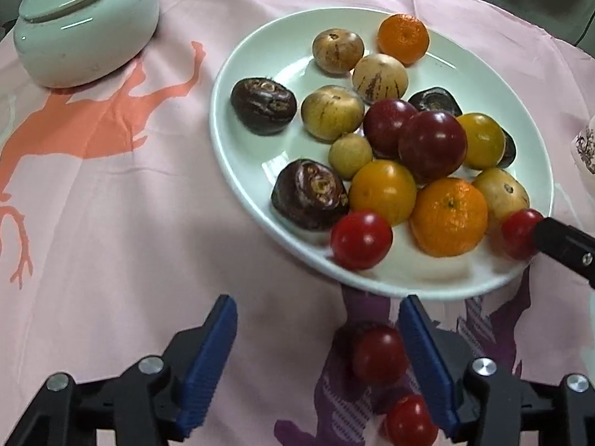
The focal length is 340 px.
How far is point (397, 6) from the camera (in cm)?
31.7
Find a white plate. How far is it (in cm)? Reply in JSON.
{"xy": [275, 52], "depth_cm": 23.5}
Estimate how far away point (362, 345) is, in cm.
15.5
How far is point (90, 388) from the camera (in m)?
0.07
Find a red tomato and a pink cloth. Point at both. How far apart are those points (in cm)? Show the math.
Red tomato: at (360, 240), depth: about 15.7 cm
Pink cloth: at (117, 220), depth: about 17.6 cm
Difference in the image plane: about 14.0 cm
Depth difference = 17.6 - 15.7 = 1.9 cm
Total distance = sqrt(difference in the image plane^2 + depth difference^2) = sqrt(14.0^2 + 1.9^2) = 14.1 cm
